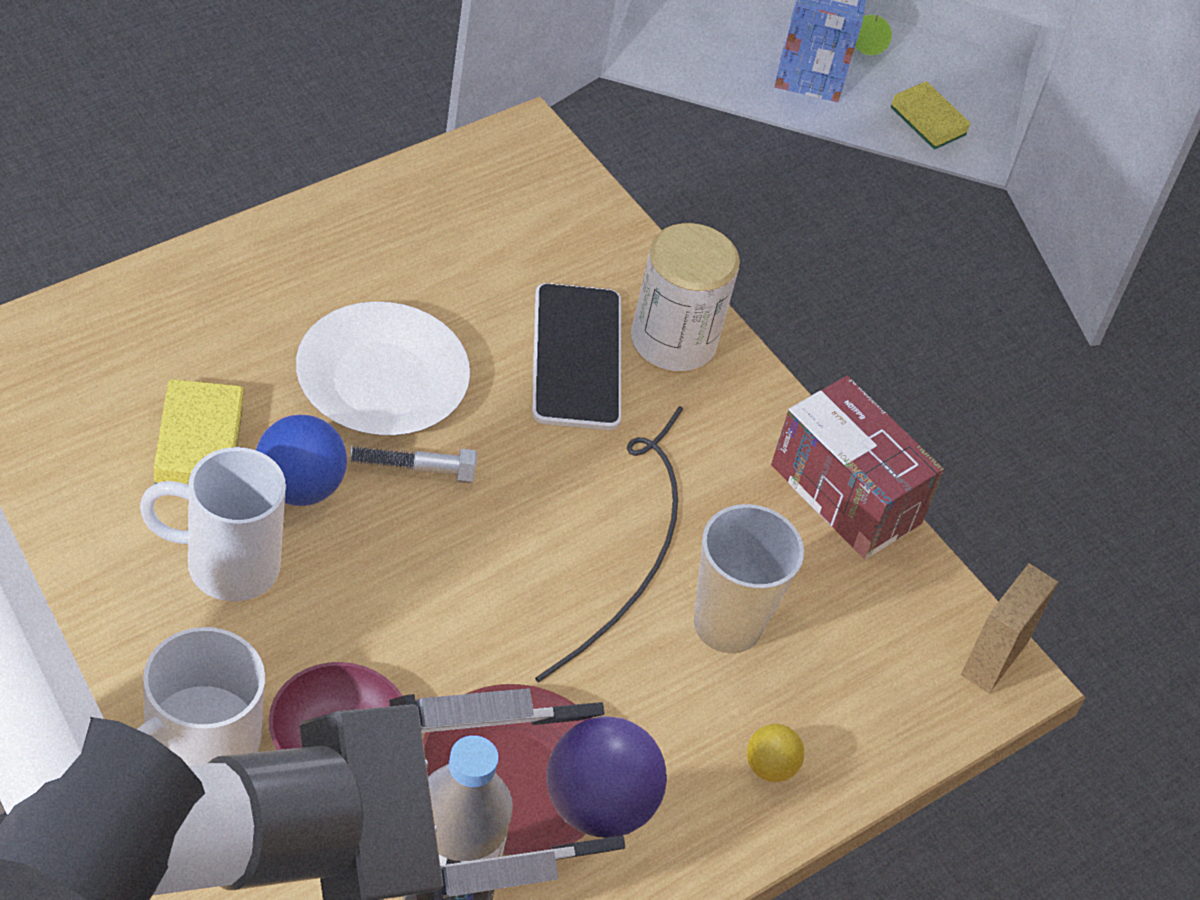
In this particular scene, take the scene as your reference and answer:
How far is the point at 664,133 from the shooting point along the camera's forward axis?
11.017 feet

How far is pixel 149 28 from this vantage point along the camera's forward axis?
10.969ft

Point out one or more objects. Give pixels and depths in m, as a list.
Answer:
- can (684, 297): 1.933 m
- ball (775, 752): 1.743 m

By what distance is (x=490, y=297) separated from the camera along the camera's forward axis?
6.668 feet

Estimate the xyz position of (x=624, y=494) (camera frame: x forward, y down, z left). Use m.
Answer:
(1.921, 0.036, -0.020)

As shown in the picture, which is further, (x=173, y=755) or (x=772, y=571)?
(x=772, y=571)

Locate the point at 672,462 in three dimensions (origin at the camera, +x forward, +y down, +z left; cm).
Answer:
(194.9, 1.0, -5.9)

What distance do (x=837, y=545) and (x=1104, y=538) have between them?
1182mm

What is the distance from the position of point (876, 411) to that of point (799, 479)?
0.084 m

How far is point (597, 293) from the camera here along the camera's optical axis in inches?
80.36

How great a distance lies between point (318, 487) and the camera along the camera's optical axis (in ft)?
5.999

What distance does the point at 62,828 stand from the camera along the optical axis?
3.540 feet

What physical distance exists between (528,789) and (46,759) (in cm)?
67.1

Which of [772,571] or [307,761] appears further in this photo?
[772,571]

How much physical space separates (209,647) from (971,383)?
164.3 centimetres

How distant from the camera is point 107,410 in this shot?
1900 mm

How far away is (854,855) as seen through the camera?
2.678 meters

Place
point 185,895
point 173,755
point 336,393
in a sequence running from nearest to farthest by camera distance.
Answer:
1. point 173,755
2. point 185,895
3. point 336,393
